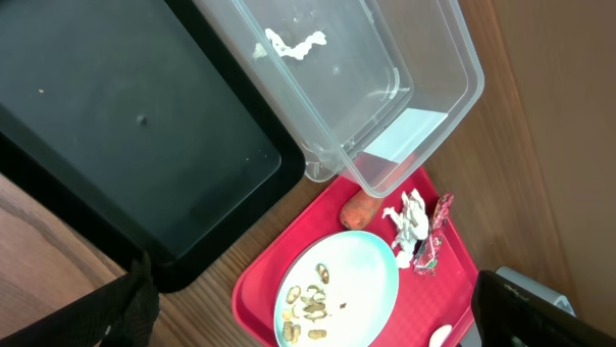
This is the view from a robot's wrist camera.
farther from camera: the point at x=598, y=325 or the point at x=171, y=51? The point at x=598, y=325
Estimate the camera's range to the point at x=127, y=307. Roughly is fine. About 8 cm
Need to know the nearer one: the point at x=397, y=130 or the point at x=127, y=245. The point at x=127, y=245
